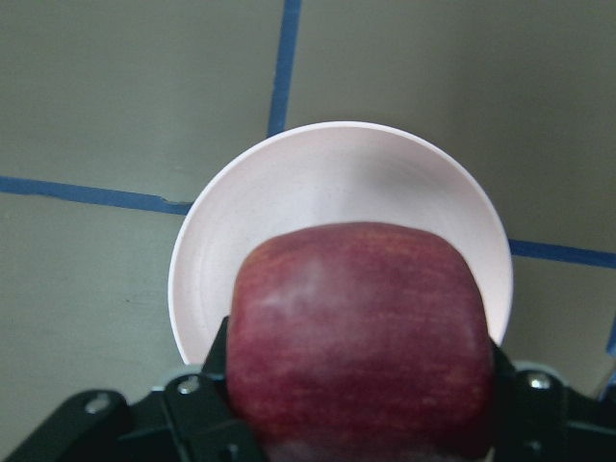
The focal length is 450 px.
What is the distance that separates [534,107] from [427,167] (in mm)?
81

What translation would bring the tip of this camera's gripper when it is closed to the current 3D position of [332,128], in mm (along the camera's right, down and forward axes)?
(-2, -94, 87)

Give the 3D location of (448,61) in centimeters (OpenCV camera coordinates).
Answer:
(7.8, -10.0, 26.7)

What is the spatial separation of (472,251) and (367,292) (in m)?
0.18

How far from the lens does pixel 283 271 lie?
0.370 ft

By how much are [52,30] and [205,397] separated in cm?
25.5

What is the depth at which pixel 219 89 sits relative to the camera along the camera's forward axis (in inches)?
10.56

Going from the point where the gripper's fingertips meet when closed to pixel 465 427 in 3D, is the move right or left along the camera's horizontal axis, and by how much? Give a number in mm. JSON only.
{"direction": "right", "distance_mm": 17}

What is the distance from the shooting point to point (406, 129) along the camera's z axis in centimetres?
27.3

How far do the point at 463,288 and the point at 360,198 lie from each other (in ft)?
0.52

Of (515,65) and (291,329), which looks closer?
(291,329)

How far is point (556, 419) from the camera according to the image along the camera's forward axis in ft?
0.31

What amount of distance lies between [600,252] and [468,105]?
0.419ft

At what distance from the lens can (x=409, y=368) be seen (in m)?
0.11

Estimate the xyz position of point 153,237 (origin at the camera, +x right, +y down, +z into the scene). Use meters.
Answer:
(-0.102, 0.005, 0.282)

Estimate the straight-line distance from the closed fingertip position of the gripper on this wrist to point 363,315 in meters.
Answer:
0.05

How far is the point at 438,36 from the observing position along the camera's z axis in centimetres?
26.5

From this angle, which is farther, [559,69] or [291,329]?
[559,69]

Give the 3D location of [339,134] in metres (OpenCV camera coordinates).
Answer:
(0.013, -0.053, 0.250)

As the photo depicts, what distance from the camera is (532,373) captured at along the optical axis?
0.11 metres

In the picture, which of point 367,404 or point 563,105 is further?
point 563,105

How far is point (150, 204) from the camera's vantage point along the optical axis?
0.28m

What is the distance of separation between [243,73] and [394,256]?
19.0cm

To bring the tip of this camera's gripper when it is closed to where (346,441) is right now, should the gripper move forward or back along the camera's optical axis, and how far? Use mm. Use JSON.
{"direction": "back", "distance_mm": 51}

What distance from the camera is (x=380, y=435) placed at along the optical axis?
10.8 centimetres
